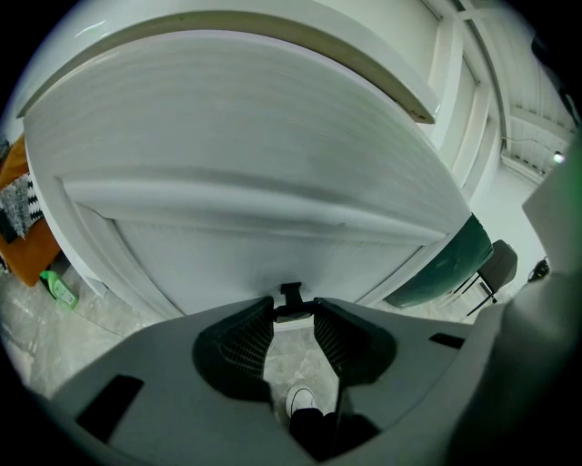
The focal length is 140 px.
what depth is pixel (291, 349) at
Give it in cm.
Around 40.4 centimetres.
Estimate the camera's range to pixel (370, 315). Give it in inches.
Around 2.4 inches.
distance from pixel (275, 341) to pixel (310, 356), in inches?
Around 5.4 inches.
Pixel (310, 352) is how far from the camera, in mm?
Around 402 millimetres.
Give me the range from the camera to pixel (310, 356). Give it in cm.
Around 39.2 centimetres.
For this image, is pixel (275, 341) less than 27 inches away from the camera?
Yes.
